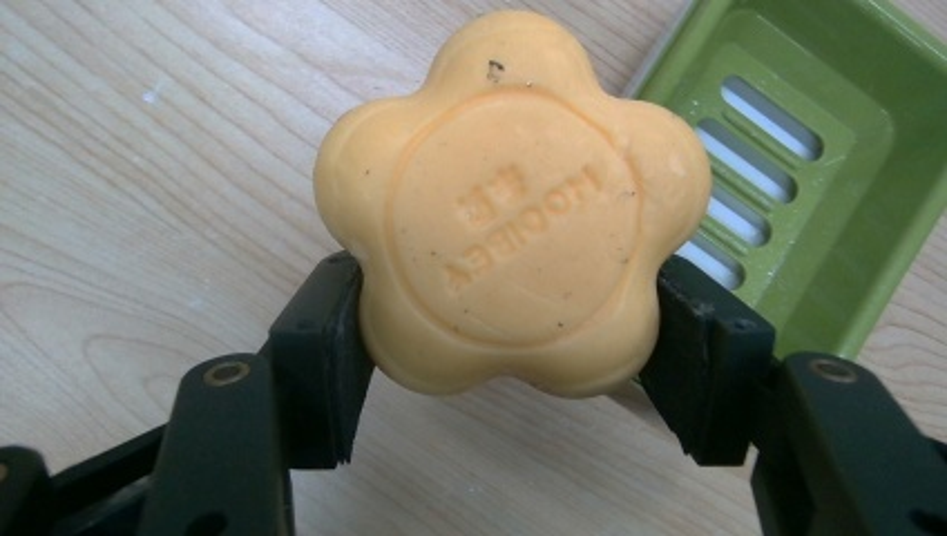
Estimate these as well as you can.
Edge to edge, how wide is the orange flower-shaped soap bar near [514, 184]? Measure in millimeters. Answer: About 60 mm across.
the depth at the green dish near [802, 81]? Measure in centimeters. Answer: It's 16.4 cm away.
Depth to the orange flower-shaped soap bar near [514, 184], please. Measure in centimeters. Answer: That's 7.1 cm.
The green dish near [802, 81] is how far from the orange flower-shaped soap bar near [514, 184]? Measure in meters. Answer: It comes to 0.150 m.
